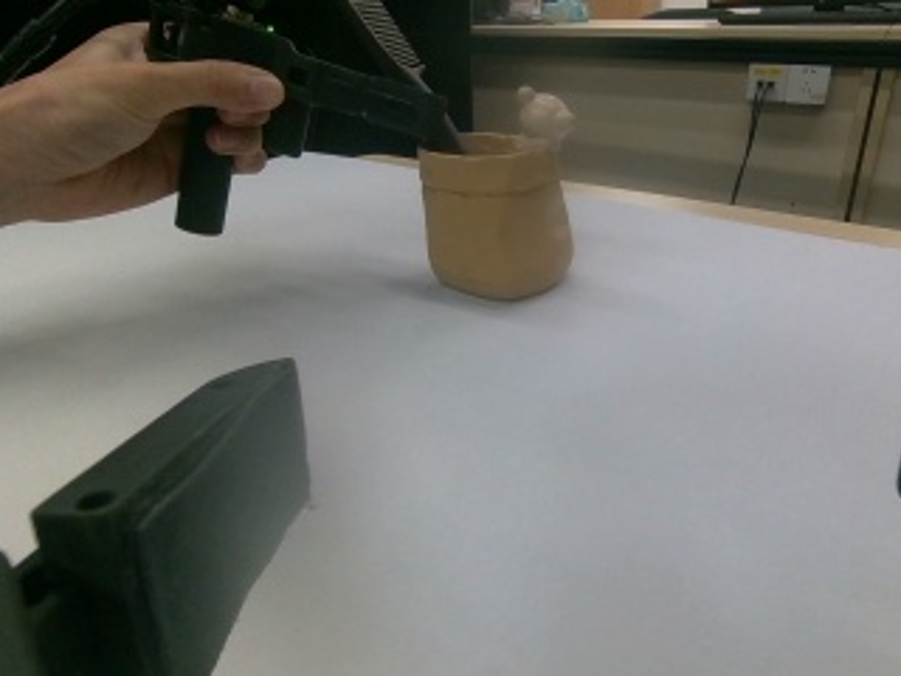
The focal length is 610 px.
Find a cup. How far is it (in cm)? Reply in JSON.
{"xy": [499, 223], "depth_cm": 31.6}
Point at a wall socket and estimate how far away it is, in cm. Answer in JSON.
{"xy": [798, 80], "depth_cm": 130.8}
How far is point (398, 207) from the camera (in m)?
0.493
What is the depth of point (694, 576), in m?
0.177
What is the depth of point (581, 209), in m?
0.474
